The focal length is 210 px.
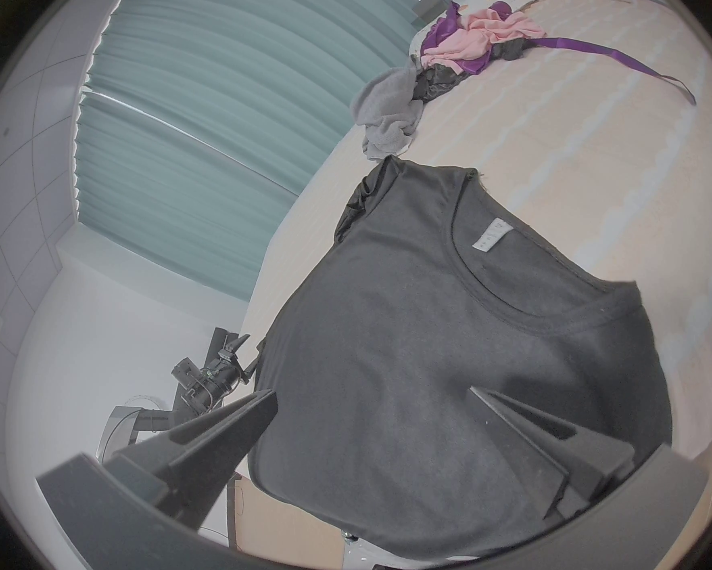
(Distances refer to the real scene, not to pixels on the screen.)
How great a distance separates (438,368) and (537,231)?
0.412 feet

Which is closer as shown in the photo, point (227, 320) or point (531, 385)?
point (531, 385)

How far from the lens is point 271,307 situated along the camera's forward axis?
61.8 centimetres

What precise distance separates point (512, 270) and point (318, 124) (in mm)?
1645

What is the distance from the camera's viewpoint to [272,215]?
5.789ft

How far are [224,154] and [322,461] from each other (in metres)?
1.923

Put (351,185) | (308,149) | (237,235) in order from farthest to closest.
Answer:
(237,235), (308,149), (351,185)

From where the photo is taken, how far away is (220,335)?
2127mm

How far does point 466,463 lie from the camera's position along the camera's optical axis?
0.305 ft

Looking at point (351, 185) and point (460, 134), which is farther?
point (351, 185)

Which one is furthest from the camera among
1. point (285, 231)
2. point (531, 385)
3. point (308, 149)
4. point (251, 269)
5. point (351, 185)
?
point (251, 269)

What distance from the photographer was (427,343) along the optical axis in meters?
0.159

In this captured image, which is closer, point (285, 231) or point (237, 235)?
point (285, 231)

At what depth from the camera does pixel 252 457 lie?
34.0 cm

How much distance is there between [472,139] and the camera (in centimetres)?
20.7

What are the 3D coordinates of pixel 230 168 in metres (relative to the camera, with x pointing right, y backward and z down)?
(-1.011, -1.412, -0.925)

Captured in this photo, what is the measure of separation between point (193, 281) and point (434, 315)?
2.882 meters

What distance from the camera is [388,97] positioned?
1.064ft

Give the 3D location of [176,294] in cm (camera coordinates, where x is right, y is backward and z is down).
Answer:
(-206.3, -197.4, 9.8)

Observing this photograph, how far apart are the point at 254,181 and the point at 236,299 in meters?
1.576

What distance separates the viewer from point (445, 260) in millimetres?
176

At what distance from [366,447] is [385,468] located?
28 millimetres

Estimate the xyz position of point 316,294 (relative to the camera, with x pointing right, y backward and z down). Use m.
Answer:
(-0.070, -0.365, 0.017)
